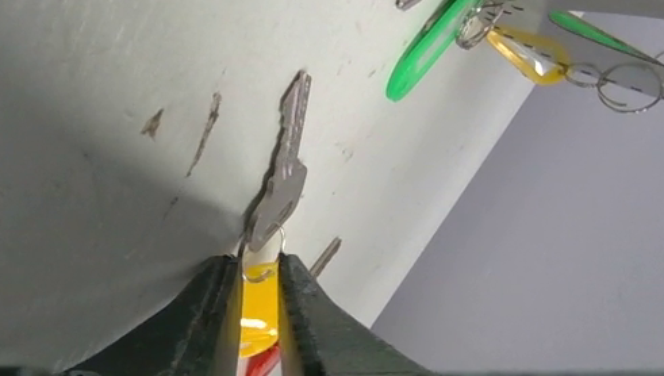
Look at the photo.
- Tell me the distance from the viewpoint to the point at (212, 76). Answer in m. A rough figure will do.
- Around 0.10 m.
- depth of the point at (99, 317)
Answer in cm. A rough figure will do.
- Around 11 cm.
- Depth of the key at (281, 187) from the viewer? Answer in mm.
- Around 151 mm.
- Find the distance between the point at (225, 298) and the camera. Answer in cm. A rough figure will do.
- Around 11 cm.
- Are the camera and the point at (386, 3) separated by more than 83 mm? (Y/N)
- Y.
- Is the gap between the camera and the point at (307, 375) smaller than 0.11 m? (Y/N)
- Y.
